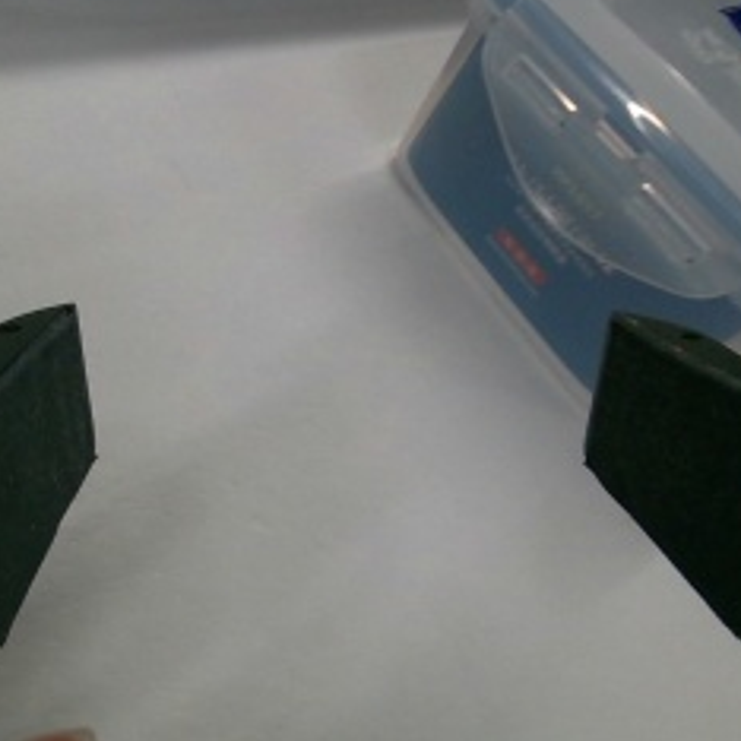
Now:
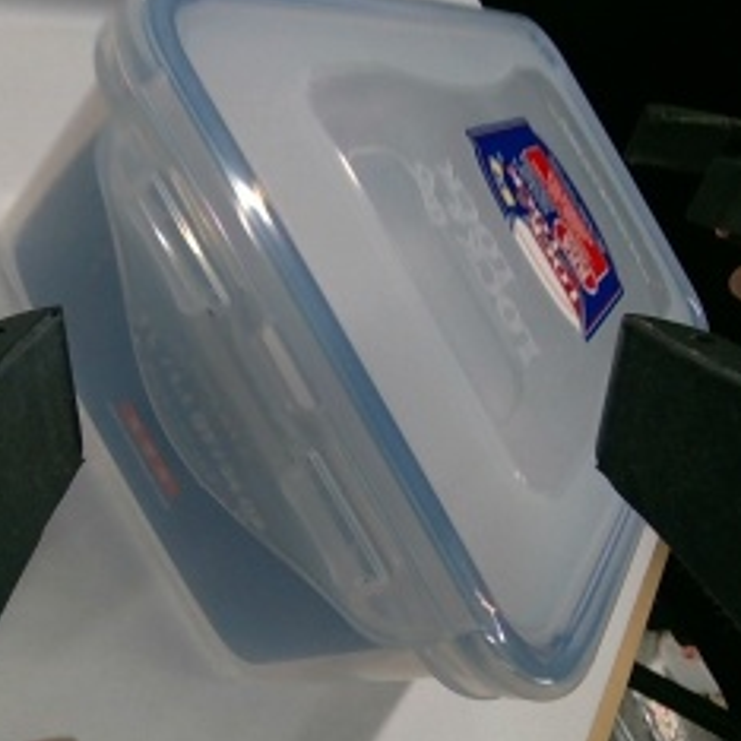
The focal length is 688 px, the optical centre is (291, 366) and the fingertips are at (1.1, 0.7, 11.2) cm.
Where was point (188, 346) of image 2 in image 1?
[551, 157]
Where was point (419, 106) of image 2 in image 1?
out of view
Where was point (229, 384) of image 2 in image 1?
[578, 165]
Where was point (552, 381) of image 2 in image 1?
out of view
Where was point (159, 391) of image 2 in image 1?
[532, 201]
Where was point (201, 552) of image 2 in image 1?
[562, 319]
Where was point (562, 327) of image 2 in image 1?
out of view
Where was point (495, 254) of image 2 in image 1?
out of view
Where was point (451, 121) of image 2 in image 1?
[705, 6]
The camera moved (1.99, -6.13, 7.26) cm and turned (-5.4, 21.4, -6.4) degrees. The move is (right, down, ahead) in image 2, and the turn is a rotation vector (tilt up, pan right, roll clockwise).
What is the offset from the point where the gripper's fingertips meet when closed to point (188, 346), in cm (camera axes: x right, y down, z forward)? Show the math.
Same point in image 1: (551, 157)
Lens distortion: small
Corrected for the turn = (551, 157) rotated by (5.4, -21.4, 6.4) degrees = (310, 117)
Disparity in y = 117 - 346 = -229 px
Pixels from centre = 117 - 366 = -249 px
Depth = (focal length * move down - pixels from centre * move ahead) / disparity = (688 * (-6.13) - (-249) * 7.26) / (-229) = (-4217.44 - (-1807.74)) / (-229) = -2409.7 / (-229) = 10.5 cm
Right of the camera = (x - centre x) * depth / focal length = (188 - 291) * 10.5 / 688 = -1.6 cm
Down from the camera = (y - centre y) * depth / focal length = (346 - 366) * 10.5 / 688 = -0.3 cm
Offset = (right, down, depth) - fingertips = (-1.6, -0.3, 10.5) - (1.1, 0.7, 11.2) = (-2.7, -1.0, -0.7) cm
Between the fingers? maybe
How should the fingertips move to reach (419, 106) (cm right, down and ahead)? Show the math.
Same point in image 1: out of view, so can't triangulate
Depth by eye ≈ 13.8 cm
Right of the camera = (x - centre x) * depth / focal length = (419 - 291) * 13.8 / 688 = 2.6 cm
Down from the camera = (y - centre y) * depth / focal length = (106 - 366) * 13.8 / 688 = -5.2 cm
Offset = (right, down, depth) - fingertips = (2.6, -5.2, 13.8) - (1.1, 0.7, 11.2) = (1.5, -5.9, 2.6) cm
Between the fingers? no
